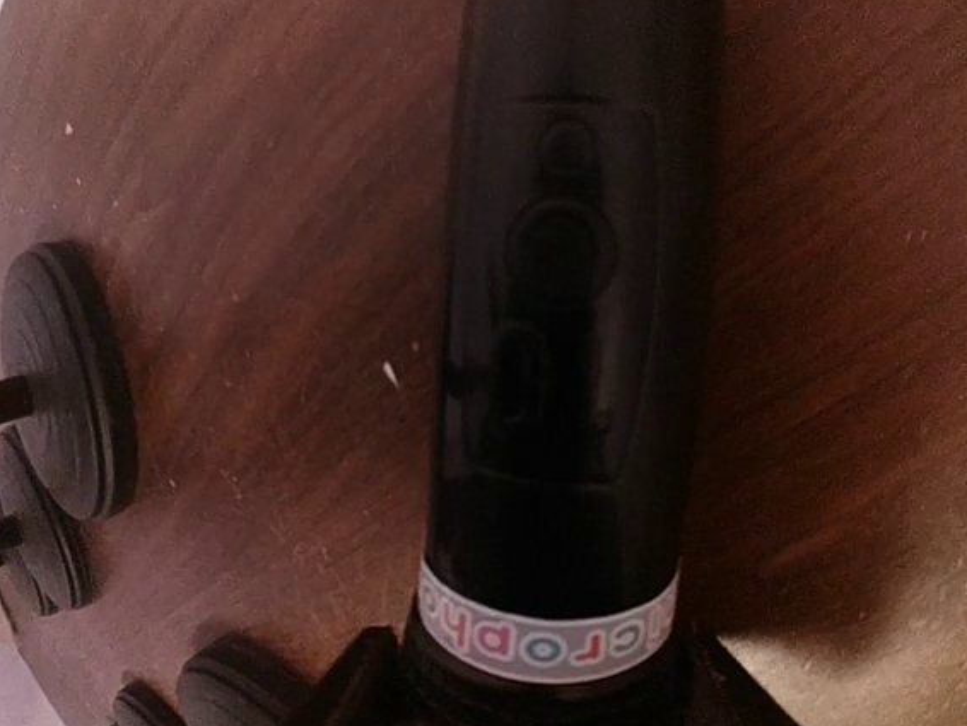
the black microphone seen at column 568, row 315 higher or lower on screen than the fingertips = higher
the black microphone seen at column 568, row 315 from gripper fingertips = 6.5 centimetres
